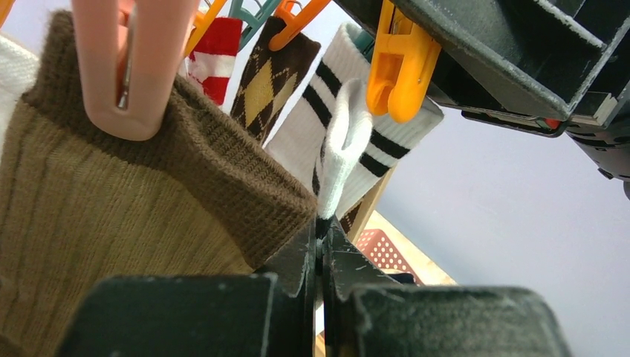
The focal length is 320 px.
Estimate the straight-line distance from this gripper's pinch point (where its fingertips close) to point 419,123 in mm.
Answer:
61

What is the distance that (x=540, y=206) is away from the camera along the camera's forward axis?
0.69 meters

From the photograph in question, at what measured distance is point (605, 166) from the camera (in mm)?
176

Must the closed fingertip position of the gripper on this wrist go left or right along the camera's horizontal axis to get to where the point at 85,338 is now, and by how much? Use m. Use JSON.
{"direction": "left", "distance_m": 0.022}

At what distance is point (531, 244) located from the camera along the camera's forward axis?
2.328 feet

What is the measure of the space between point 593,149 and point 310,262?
167 millimetres

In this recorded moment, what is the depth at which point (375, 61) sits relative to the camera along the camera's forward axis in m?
0.11

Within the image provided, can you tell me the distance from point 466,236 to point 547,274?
0.598ft

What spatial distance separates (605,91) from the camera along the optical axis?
0.11m

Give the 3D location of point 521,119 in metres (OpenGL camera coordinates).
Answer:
(0.075, 0.022, -0.118)

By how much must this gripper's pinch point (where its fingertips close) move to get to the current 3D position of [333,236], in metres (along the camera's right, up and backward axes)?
(0.004, 0.000, 0.039)

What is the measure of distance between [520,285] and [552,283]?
0.208 feet

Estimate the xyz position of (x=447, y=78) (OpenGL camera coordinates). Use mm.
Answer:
(54, 43, -136)

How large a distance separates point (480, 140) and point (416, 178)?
19.1cm

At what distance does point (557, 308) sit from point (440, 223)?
301mm

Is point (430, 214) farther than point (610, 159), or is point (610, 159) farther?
point (430, 214)

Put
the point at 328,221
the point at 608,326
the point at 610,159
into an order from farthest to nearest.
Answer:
1. the point at 608,326
2. the point at 610,159
3. the point at 328,221

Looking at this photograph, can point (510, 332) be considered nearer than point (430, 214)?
Yes

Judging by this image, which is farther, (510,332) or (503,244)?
(503,244)

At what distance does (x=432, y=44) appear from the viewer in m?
0.10

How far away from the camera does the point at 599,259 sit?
24.83 inches

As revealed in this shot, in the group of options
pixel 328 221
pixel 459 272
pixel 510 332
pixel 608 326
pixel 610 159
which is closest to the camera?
pixel 510 332

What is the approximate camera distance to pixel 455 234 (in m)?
0.82

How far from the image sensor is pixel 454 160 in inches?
31.55

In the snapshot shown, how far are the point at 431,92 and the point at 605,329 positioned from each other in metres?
0.80

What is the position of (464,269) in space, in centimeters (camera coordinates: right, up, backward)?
(37.1, -23.3, -81.9)

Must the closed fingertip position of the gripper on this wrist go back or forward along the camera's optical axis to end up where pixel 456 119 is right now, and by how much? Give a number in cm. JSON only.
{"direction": "forward", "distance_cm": 63.5}
